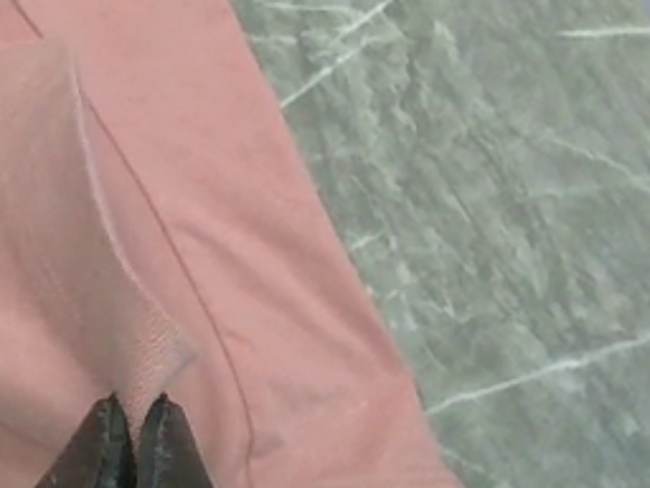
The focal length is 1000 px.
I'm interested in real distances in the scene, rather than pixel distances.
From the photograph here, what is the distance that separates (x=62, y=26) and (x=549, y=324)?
0.810ft

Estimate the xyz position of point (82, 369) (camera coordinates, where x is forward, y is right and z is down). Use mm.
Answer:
(177, -44, 23)

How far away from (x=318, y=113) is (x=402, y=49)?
55mm

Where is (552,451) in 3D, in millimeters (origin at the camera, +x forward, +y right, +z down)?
(447, 97, 90)

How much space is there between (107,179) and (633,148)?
27.4 centimetres

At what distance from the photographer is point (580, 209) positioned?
0.483 meters

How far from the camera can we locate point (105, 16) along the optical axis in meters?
0.366

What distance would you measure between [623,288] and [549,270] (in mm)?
45

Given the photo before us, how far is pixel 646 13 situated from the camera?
20.94 inches

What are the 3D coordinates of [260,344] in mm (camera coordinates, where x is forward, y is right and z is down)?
(376, -25, 38)

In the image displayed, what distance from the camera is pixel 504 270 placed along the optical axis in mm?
452

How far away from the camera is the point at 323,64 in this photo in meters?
0.423

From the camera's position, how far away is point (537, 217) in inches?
18.43

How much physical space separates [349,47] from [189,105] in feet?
0.282

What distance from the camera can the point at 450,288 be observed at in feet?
1.426

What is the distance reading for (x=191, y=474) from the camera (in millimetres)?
110

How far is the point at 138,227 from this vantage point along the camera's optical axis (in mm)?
357
